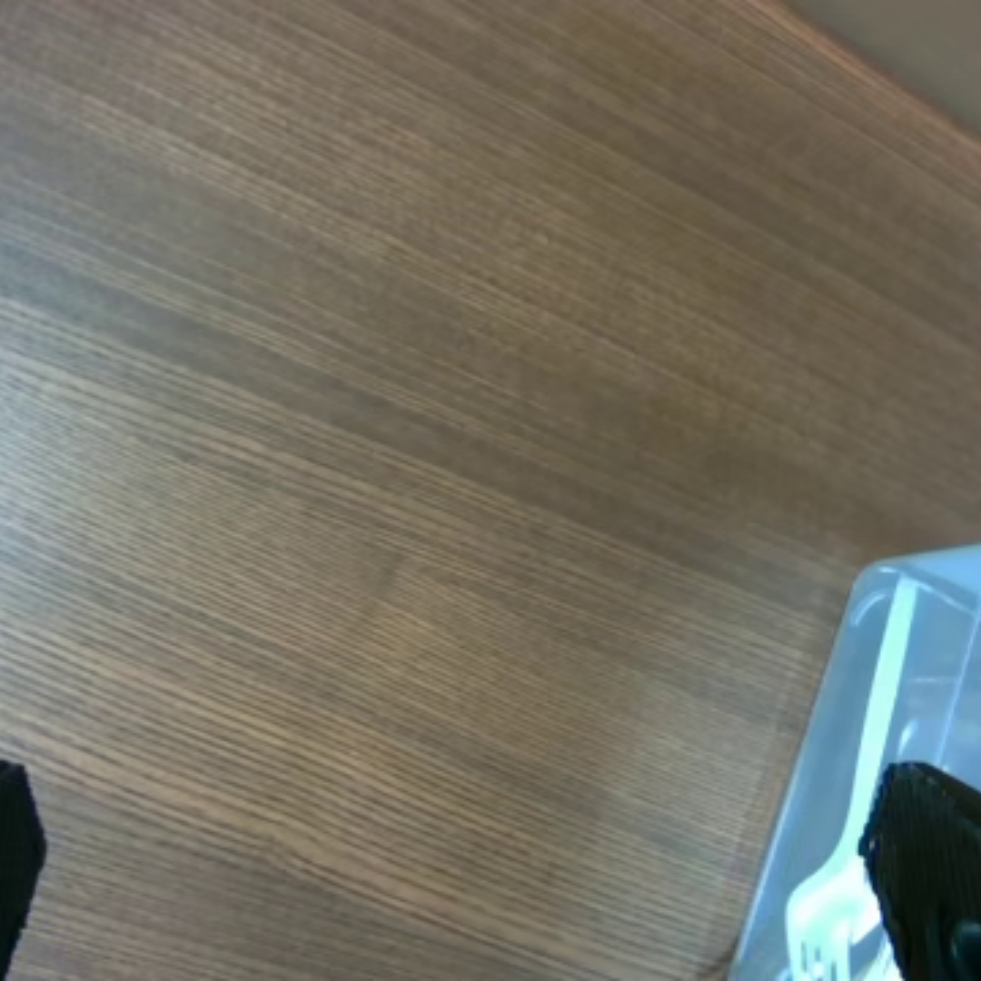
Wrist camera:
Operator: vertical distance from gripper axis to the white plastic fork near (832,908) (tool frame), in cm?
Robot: 19.8 cm down
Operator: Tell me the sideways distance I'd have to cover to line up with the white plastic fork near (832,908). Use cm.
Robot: 13.2 cm right
